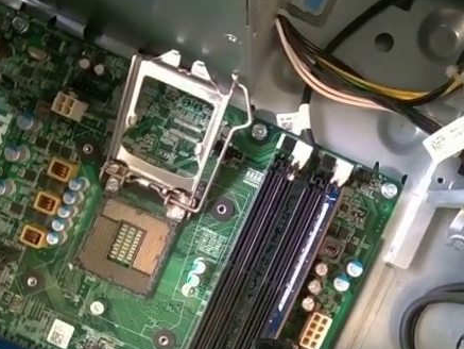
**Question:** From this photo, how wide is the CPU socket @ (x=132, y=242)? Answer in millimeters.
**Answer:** 40mm

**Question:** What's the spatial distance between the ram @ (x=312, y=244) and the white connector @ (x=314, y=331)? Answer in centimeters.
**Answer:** 4.9cm

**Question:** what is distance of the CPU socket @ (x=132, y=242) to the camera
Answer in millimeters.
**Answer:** 216mm

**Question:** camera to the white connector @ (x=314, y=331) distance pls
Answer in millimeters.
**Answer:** 208mm

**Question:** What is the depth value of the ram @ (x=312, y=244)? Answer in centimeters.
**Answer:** 18.7cm

